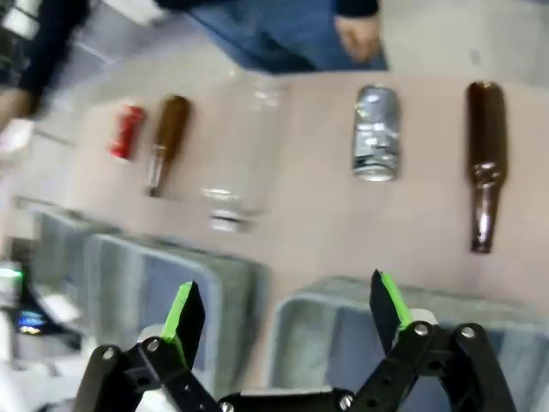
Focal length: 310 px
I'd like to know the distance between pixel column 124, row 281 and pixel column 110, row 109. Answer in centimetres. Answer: I get 50.2 centimetres.
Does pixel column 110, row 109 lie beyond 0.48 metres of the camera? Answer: yep
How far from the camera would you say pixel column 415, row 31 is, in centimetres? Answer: 124.1 centimetres, roughly.
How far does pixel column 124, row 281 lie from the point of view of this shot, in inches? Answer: Looks like 19.6 inches.
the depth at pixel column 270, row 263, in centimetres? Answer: Roughly 42.1 centimetres.
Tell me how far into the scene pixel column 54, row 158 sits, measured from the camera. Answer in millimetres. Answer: 1632 millimetres or so.
